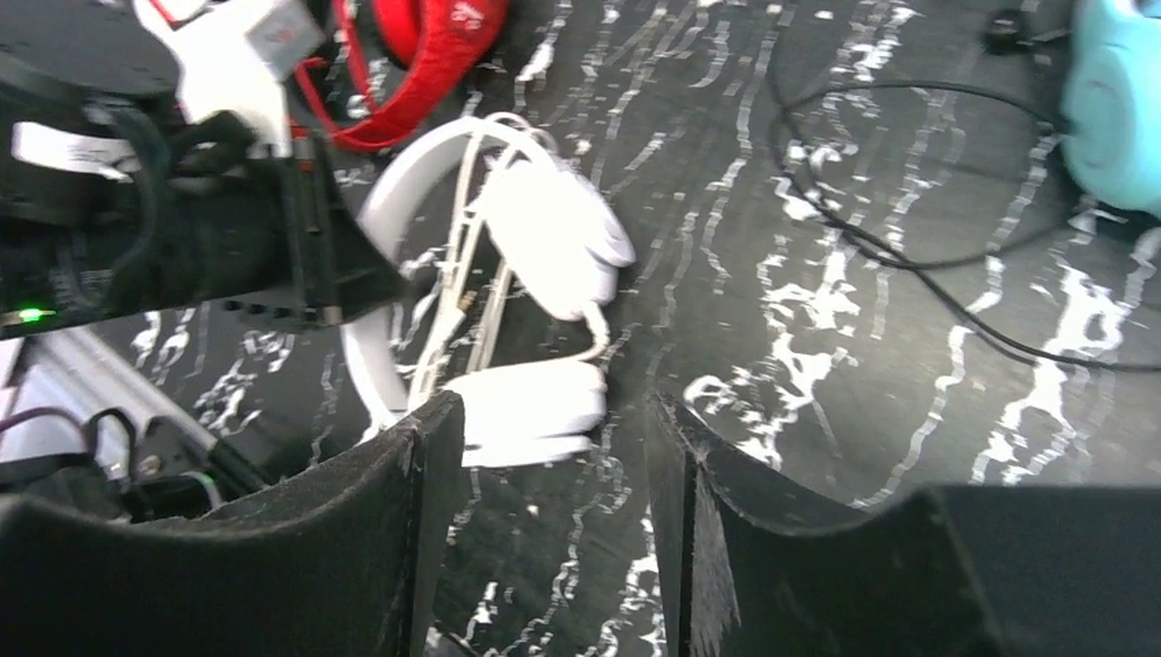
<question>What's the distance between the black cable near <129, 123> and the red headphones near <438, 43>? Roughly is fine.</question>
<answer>Looks like 20 centimeters.</answer>
